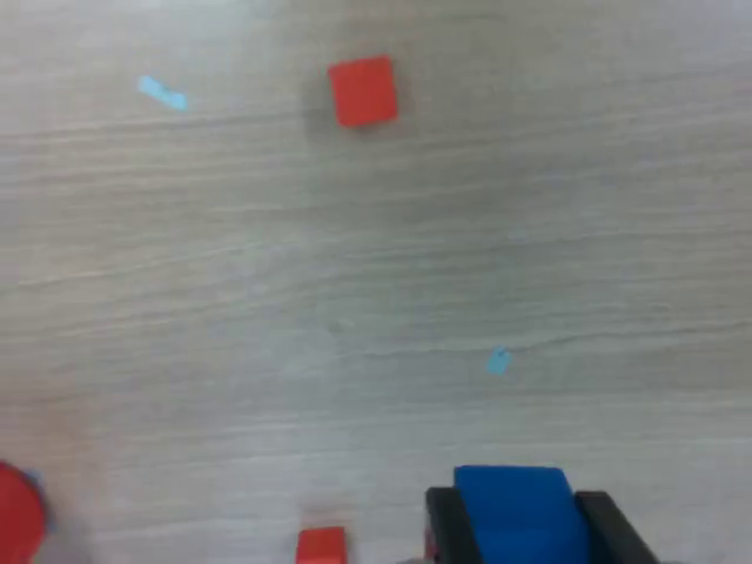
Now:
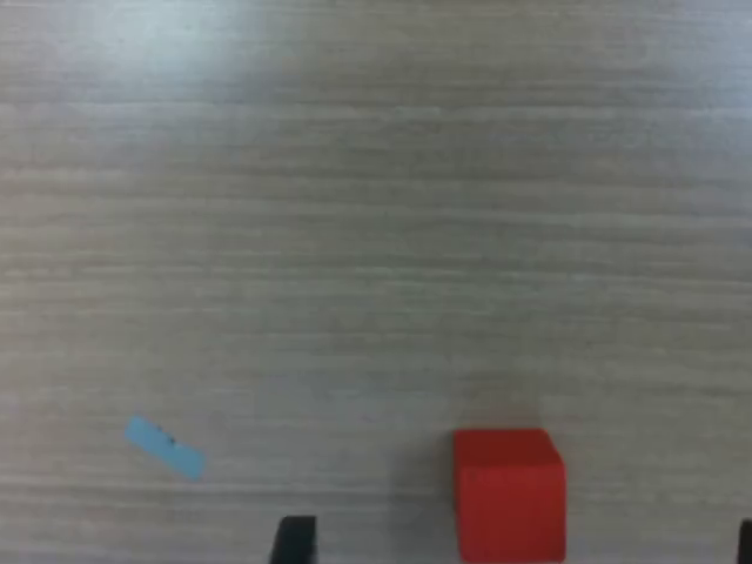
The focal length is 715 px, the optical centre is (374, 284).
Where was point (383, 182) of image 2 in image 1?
out of view
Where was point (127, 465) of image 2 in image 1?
[146, 110]
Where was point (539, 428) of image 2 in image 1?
[389, 57]
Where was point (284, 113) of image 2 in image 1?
out of view
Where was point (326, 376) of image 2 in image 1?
[255, 38]
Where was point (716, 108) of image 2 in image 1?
out of view
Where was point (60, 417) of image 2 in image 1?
[100, 83]
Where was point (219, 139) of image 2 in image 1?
out of view
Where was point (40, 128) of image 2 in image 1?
out of view
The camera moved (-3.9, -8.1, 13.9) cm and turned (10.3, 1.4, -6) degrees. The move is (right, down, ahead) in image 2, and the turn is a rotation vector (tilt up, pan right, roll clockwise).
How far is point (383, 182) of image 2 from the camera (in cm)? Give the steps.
Match in image 1: out of view, so can't triangulate
Depth ≈ 18.7 cm
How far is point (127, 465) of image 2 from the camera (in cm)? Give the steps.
Match in image 1: (146, 110)
Lens distortion: small
Corrected for the turn = (146, 110) rotated by (-10.3, -1.4, 6) degrees = (146, 218)
Disparity in y = 218 - 465 = -247 px
Pixels from centre = 218 - 284 = -66 px
Depth = (focal length · move down - pixels from centre · move ahead) / disparity = (715 · (-8.1) - (-66) · 13.9) / (-247) = (-5791.5 - (-917.4)) / (-247) = -4874.1 / (-247) = 19.7 cm
